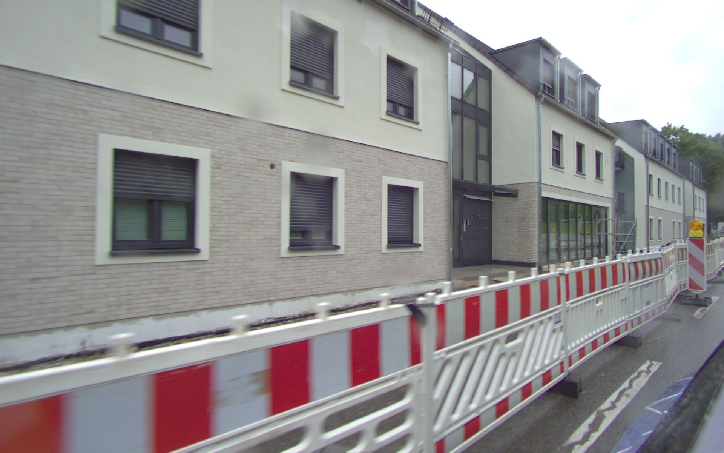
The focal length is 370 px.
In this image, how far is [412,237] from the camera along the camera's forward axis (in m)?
9.10

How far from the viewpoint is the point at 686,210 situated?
105 feet

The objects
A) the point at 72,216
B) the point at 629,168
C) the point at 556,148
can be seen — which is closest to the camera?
the point at 72,216

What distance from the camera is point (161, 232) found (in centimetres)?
552

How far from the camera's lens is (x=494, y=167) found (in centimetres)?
1472

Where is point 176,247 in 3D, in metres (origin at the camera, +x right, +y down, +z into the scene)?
(-2.70, 0.37, 5.58)

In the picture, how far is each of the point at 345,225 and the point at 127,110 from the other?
162 inches

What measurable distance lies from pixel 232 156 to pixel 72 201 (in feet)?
7.18

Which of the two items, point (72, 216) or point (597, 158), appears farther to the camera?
point (597, 158)

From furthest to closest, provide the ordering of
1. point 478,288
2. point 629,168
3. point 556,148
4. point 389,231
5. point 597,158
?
1. point 629,168
2. point 597,158
3. point 556,148
4. point 478,288
5. point 389,231

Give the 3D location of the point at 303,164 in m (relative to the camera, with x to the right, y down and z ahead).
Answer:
(-0.99, -1.01, 6.88)

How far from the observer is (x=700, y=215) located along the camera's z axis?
121ft

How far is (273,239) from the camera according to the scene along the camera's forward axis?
21.3ft

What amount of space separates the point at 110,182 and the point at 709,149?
63.9 meters

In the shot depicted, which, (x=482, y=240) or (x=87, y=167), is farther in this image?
(x=482, y=240)

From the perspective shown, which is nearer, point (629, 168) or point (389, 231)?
point (389, 231)

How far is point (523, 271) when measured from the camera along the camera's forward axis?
1251cm

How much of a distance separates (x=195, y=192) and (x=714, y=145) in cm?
6222

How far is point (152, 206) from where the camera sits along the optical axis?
18.0ft

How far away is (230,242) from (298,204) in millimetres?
1490

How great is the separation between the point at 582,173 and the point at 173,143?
16.5 metres

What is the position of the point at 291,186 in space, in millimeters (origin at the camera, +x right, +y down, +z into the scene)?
(-1171, -606, 6668)

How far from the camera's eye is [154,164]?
17.8 ft
